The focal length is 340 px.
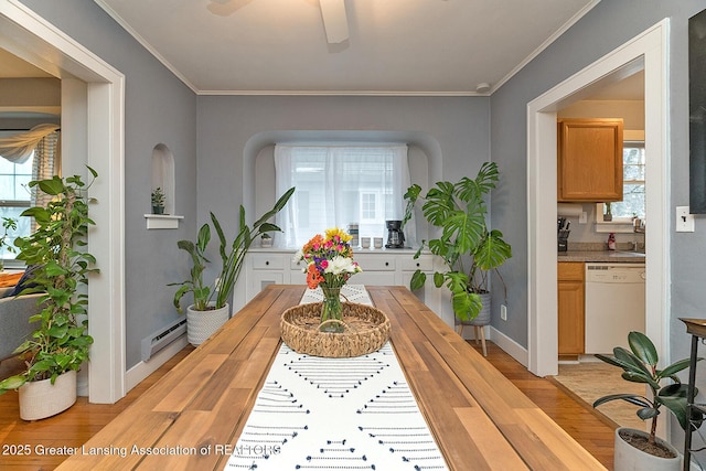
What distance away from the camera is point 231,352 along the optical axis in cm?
108

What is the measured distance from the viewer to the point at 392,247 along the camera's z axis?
388 centimetres

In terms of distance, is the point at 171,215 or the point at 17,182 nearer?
the point at 171,215

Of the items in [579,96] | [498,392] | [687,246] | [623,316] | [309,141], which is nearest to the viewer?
[498,392]

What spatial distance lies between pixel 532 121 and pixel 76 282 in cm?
346

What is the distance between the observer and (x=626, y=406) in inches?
91.6

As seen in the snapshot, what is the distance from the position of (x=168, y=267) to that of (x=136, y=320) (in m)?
0.57

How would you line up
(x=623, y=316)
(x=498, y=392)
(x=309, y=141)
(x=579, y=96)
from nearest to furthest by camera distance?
(x=498, y=392), (x=579, y=96), (x=623, y=316), (x=309, y=141)

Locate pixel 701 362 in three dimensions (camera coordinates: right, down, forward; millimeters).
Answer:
(1510, 550, 1481)

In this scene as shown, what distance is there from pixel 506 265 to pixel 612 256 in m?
0.87

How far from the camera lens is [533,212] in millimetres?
2771

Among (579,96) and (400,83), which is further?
(400,83)

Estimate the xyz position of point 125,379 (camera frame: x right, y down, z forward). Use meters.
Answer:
(-1.61, 1.02, 2.41)

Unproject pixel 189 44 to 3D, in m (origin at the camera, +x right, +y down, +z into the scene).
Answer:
(-1.26, -1.46, 2.62)

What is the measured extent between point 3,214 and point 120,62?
3248 millimetres

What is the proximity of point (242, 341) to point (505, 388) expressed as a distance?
836mm

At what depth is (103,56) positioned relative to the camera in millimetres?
2180

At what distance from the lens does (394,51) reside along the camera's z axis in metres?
2.71

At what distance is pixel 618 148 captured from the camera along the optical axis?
3205 mm

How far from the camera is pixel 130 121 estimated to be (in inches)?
97.3

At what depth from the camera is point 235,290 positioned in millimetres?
3586

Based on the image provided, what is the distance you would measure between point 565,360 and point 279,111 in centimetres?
364

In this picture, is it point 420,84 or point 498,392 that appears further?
point 420,84
